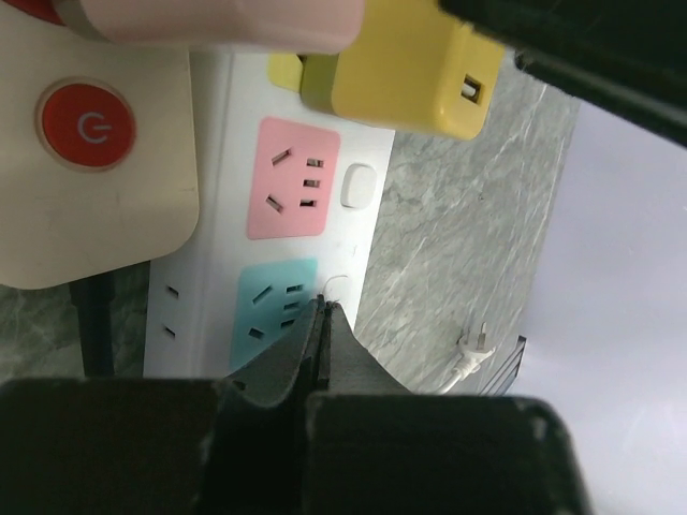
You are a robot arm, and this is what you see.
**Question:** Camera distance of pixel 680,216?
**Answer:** 47.7 centimetres

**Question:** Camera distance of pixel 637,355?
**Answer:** 55.3 centimetres

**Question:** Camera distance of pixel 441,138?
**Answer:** 25.0 centimetres

